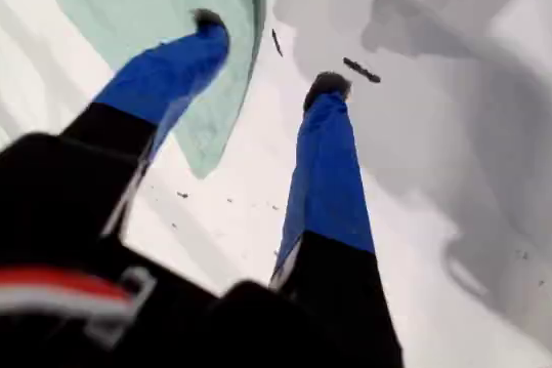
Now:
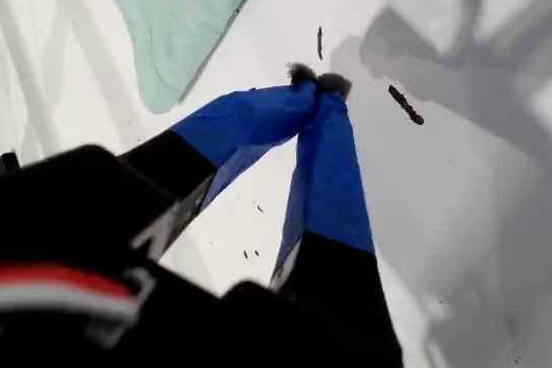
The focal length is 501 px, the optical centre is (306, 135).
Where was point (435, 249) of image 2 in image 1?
[429, 180]
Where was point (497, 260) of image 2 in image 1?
[480, 169]
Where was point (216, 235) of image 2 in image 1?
[245, 245]
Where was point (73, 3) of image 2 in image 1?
[60, 83]
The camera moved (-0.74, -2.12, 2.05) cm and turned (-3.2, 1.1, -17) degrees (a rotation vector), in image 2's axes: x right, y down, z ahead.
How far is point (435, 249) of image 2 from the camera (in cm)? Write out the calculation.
Match in image 1: (429, 180)
Lens distortion: small
Corrected for the turn = (429, 180) rotated by (3.2, -1.1, 17) degrees = (404, 184)
Parallax in y = 184 - 249 = -65 px
Pixels from centre = 184 - 135 = 49 px
Depth = (focal length * move down - pixels from centre * move ahead) / parallax = (501 * (-2.12) - 49 * 2.05) / (-65) = (-1062.12 - 100.45) / (-65) = -1162.57 / (-65) = 17.9 cm
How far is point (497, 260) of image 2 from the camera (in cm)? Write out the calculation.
Match in image 1: (480, 169)
Lens distortion: small
Corrected for the turn = (480, 169) rotated by (3.2, -1.1, 17) degrees = (455, 189)
Parallax in y = 189 - 260 = -71 px
Pixels from centre = 189 - 135 = 54 px
Depth = (focal length * move down - pixels from centre * move ahead) / parallax = (501 * (-2.12) - 54 * 2.05) / (-71) = (-1062.12 - 110.7) / (-71) = -1172.82 / (-71) = 16.5 cm
